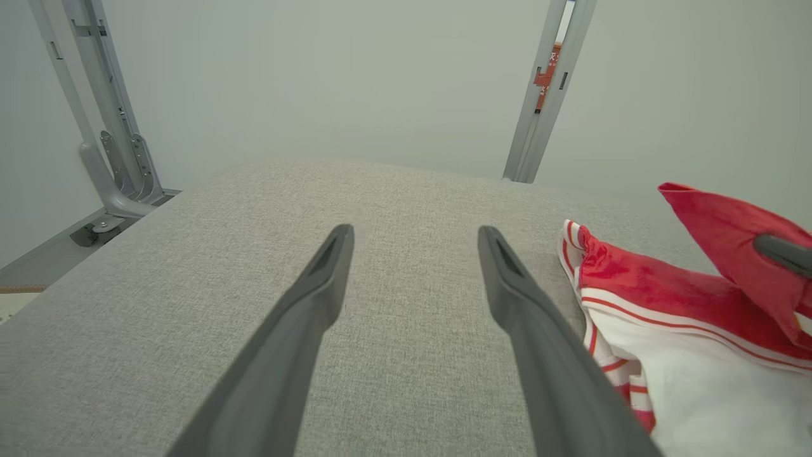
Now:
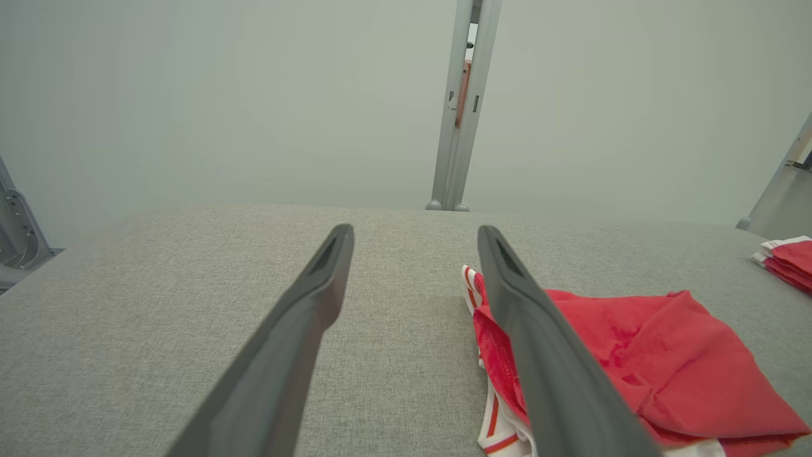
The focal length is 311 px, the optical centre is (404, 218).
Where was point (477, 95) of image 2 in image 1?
[566, 72]
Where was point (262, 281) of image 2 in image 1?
[371, 220]
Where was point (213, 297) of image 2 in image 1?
[334, 228]
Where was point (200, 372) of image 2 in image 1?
hidden
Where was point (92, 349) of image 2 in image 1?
[244, 254]
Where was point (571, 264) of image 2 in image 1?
[659, 242]
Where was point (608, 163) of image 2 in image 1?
[700, 154]
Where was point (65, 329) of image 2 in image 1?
[219, 238]
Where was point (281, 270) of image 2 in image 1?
[386, 214]
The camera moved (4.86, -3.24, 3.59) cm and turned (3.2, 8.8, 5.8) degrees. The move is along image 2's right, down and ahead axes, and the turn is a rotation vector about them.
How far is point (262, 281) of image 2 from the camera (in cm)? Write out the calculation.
In image 1: (371, 220)
Lens distortion: small
Without the rotation = (371, 220) rotated by (-3.2, -8.8, -5.8) degrees = (323, 244)
Disparity in x = 323 - 262 = 61 px
Pixels from centre = 323 - 404 = -81 px
Depth = (focal length * move right - pixels from centre * move ahead) / disparity = (311 * 4.86 - (-81) * 3.59) / 61 = (1511.46 - (-290.79)) / 61 = 1802.25 / 61 = 29.5 cm
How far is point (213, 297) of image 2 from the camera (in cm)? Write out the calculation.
In image 1: (334, 228)
Lens distortion: small
Without the rotation = (334, 228) rotated by (-3.2, -8.8, -5.8) degrees = (284, 256)
Disparity in x = 284 - 213 = 71 px
Pixels from centre = 284 - 404 = -120 px
Depth = (focal length * move right - pixels from centre * move ahead) / disparity = (311 * 4.86 - (-120) * 3.59) / 71 = (1511.46 - (-430.8)) / 71 = 1942.26 / 71 = 27.4 cm
